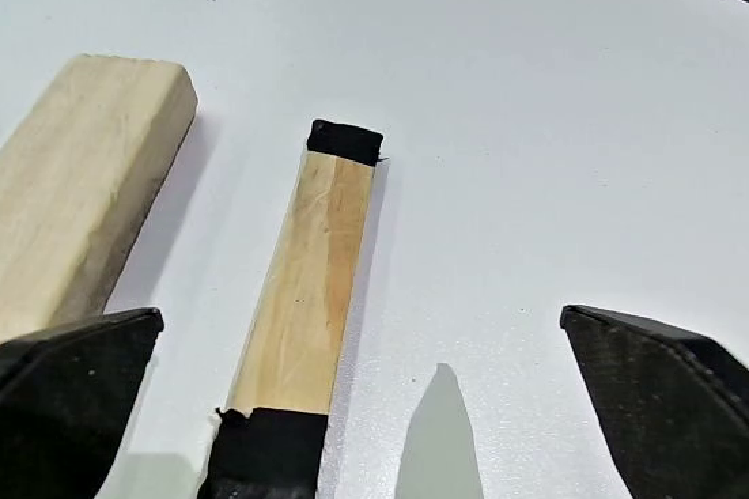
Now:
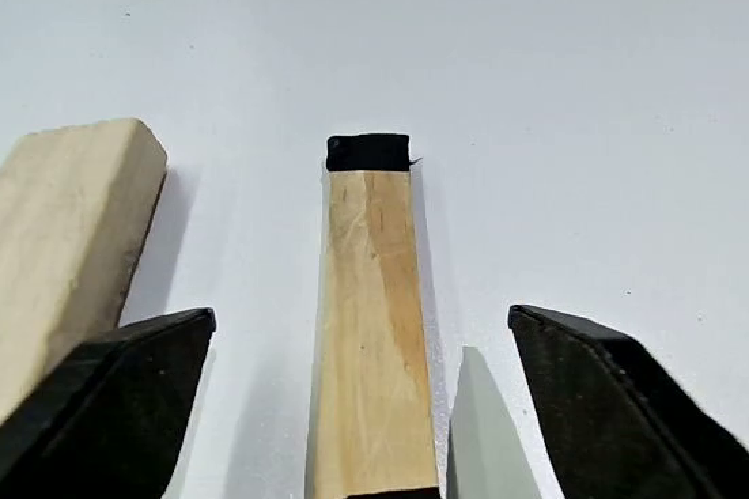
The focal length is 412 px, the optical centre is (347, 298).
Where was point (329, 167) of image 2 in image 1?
[309, 146]
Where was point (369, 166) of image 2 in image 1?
[342, 154]
